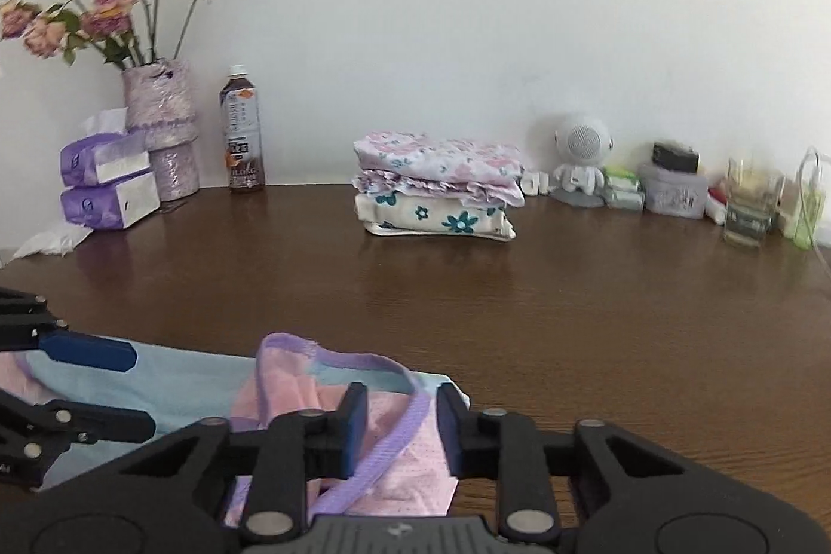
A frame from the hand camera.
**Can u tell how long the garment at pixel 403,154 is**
17.3 cm.

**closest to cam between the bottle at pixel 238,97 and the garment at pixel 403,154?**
The garment.

